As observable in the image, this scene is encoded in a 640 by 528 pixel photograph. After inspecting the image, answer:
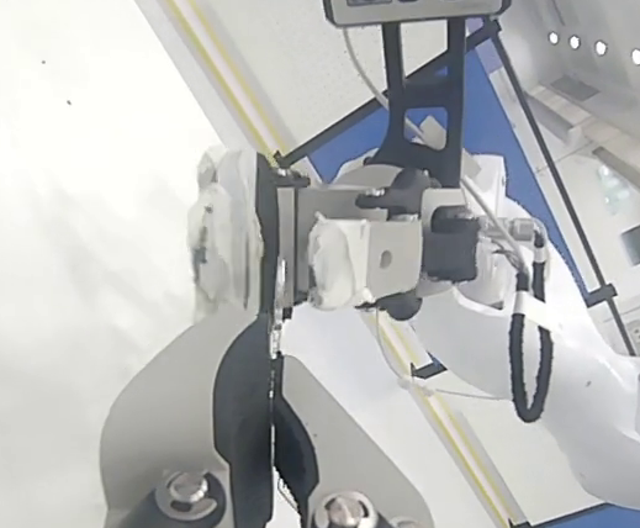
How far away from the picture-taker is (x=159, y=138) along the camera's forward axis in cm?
49.1

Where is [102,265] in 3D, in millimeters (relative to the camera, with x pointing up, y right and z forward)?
(0, -122, 330)

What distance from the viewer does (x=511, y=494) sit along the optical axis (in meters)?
4.37

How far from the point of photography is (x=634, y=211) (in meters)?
6.66

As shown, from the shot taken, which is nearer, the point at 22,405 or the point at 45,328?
the point at 22,405

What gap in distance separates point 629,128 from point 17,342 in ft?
27.66

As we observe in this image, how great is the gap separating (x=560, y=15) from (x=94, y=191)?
849.1 cm

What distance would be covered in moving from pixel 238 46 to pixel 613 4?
5708mm

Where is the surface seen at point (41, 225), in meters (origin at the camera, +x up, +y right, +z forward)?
(0.020, -0.142, 0.298)

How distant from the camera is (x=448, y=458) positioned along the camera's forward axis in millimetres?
3773

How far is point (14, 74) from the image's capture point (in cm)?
34.4

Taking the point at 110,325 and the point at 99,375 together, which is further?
the point at 110,325

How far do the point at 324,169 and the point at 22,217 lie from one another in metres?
2.99

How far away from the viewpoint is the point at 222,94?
3.16m

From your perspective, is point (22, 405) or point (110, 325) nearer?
point (22, 405)

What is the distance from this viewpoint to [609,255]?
671.0 centimetres

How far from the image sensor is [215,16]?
3.03 metres
